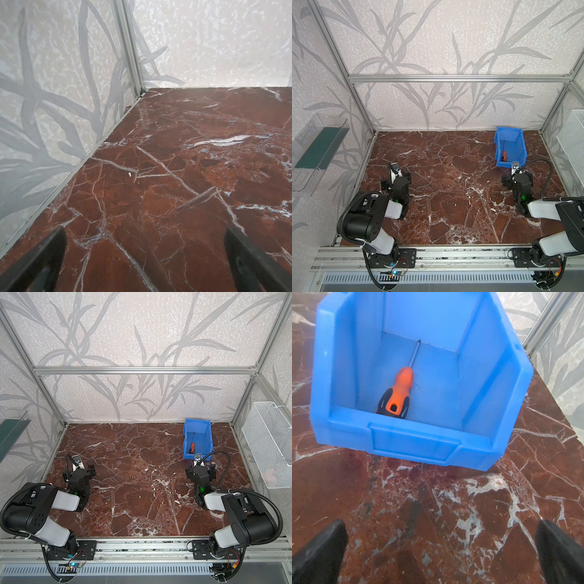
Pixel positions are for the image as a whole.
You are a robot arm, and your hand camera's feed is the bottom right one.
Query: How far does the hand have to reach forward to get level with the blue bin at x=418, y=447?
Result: 7.5 cm
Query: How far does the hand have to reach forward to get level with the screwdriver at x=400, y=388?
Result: 14.1 cm
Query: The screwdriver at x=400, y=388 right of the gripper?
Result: no
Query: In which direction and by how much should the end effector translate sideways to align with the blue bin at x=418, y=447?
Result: left 1.6 cm
